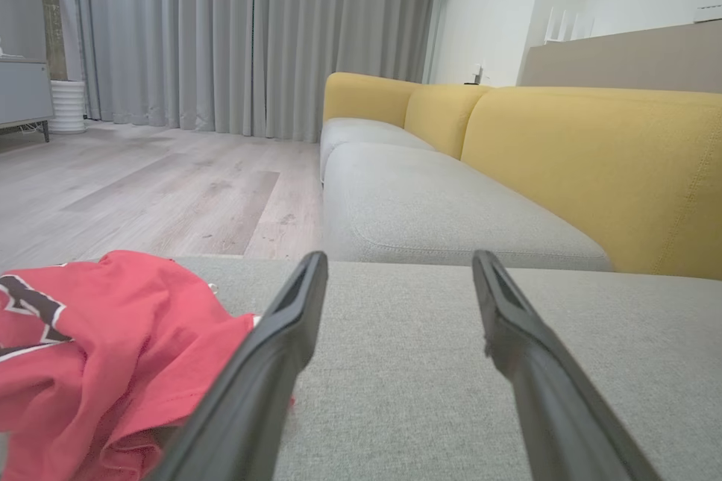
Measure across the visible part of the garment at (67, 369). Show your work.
Real size ≈ 15.3 cm
Endpoints: (8, 453), (148, 255)
Size in the image = √((148 − 8)² + (453 − 255)²) = 242 px
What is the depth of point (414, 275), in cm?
44.0
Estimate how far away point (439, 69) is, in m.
3.030
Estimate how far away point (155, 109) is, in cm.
316.1
